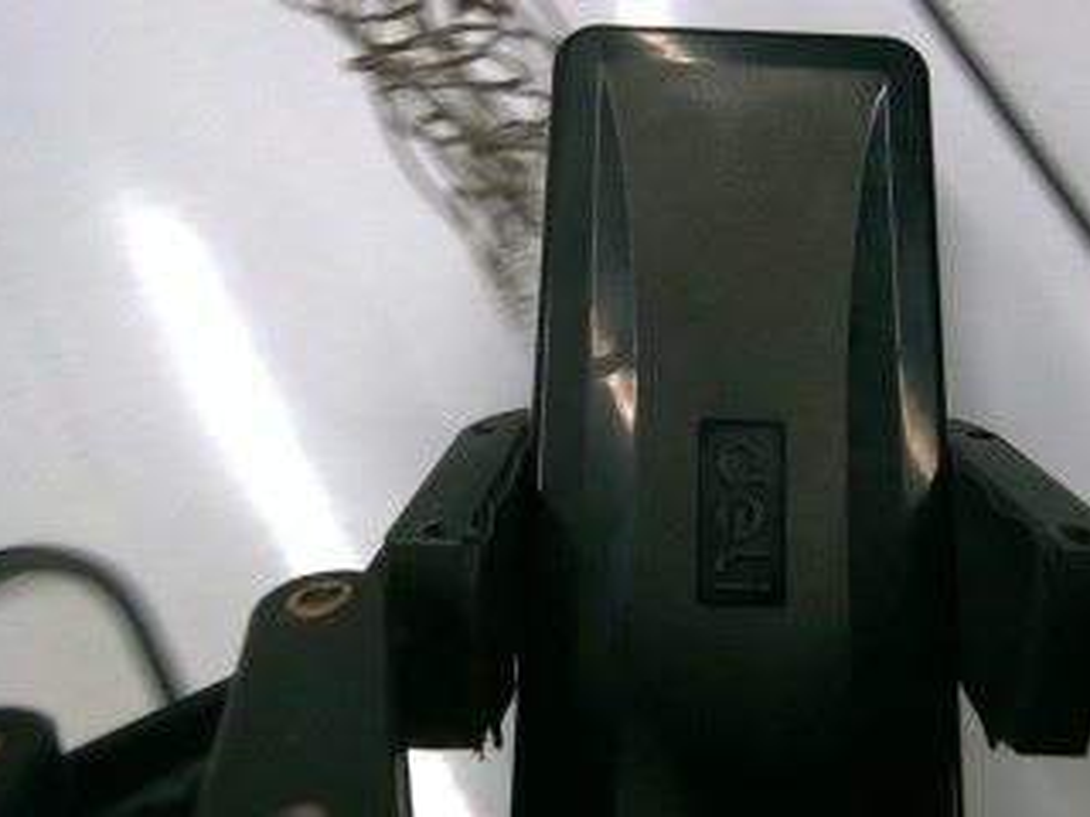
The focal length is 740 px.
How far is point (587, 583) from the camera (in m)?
0.075
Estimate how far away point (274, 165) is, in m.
0.122
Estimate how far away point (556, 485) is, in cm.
7.7
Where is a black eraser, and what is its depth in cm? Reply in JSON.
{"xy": [737, 423], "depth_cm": 7.8}
